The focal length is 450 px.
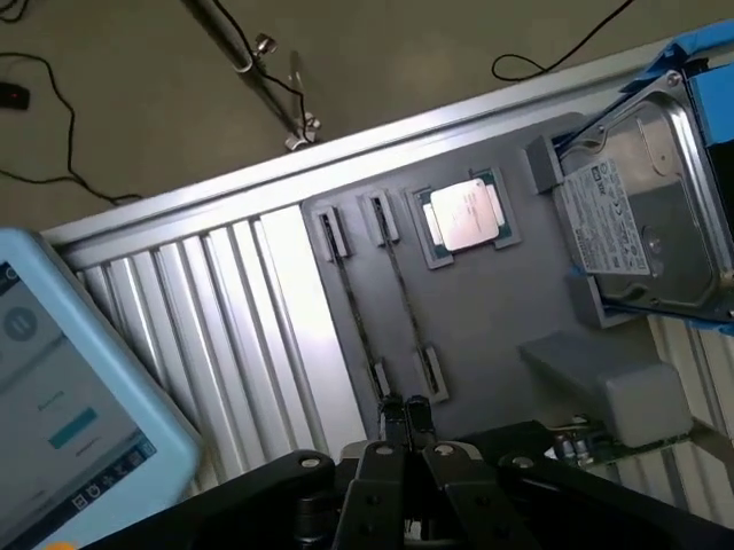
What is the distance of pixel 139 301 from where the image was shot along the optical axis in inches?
13.16

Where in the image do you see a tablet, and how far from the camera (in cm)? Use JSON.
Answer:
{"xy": [69, 389], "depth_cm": 30.0}

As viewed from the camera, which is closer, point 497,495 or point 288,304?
point 497,495

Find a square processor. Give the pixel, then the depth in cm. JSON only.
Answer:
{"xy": [465, 215], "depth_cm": 29.8}

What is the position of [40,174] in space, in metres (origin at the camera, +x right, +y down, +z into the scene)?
(-0.902, -0.292, 1.237)

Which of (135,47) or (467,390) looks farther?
(135,47)

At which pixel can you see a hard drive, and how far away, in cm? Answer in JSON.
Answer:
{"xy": [643, 218], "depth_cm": 20.3}

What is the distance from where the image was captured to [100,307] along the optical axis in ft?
1.100

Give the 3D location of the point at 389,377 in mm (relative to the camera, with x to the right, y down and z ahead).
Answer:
(16, 68, 315)

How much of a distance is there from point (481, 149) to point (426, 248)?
7.9 centimetres

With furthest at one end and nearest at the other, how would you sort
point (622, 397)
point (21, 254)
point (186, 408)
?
point (186, 408) > point (21, 254) > point (622, 397)

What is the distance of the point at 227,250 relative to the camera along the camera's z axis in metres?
0.330

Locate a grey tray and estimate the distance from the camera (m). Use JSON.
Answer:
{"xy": [506, 309], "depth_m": 0.311}

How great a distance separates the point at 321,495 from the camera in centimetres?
9.8

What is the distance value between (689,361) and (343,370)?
24.4 centimetres

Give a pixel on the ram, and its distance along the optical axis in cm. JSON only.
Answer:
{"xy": [406, 292], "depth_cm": 31.4}

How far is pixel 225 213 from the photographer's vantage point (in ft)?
1.081

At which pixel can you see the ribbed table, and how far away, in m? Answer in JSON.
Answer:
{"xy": [218, 331], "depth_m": 0.332}

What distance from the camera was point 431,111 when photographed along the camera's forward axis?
0.316 meters

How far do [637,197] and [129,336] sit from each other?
1.109ft

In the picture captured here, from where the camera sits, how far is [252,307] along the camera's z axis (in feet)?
1.085

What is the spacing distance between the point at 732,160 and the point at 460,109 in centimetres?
18.5

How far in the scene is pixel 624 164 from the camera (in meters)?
0.206
